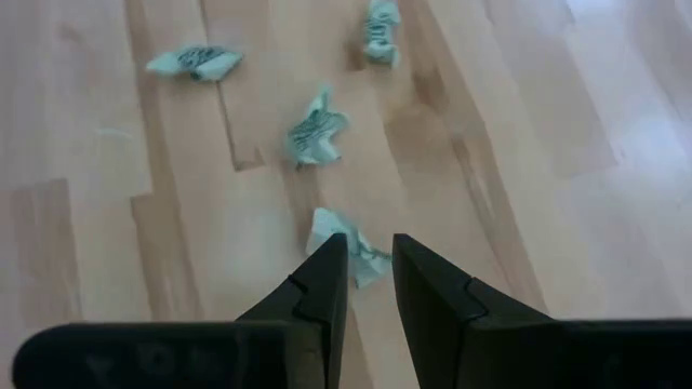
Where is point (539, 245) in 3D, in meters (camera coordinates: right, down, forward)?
(0.109, 0.029, 0.196)

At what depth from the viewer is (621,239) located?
20.1cm

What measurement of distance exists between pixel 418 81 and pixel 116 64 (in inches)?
6.98

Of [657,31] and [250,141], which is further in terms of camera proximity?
[657,31]

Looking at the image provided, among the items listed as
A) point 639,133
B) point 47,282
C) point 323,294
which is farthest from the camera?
point 639,133

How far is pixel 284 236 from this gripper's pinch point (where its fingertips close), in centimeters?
9.1

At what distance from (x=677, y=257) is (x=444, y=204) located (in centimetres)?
13.8

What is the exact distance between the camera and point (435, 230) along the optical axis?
7.74 inches

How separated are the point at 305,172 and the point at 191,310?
3.66 inches

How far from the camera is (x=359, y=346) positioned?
18.0 centimetres

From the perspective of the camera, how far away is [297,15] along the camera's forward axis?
21.4cm

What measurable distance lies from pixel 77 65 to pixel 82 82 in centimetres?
1.1

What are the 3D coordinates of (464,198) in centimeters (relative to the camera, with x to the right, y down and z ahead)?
(6.9, 0.3, 20.0)

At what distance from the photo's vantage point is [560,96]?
0.708ft

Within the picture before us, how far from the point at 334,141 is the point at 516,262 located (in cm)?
12.1

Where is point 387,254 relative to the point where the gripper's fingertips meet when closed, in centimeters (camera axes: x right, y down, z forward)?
(1.3, 1.4, 7.9)

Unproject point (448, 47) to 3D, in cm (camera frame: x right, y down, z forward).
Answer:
(6.5, -9.0, 21.7)

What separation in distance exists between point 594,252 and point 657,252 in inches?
1.52

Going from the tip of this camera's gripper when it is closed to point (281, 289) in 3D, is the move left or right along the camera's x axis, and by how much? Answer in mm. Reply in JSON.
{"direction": "left", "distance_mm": 23}

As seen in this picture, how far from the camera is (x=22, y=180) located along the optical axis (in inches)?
7.42

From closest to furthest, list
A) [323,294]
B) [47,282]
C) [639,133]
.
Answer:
[323,294] → [47,282] → [639,133]

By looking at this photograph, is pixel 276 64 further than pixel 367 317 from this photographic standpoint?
Yes

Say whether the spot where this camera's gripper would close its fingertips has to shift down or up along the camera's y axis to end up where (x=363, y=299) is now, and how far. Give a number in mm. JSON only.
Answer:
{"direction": "down", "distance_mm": 37}

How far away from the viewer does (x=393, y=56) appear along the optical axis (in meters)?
0.209

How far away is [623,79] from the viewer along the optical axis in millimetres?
221

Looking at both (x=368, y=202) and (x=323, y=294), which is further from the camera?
(x=368, y=202)

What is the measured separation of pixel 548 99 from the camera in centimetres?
21.5
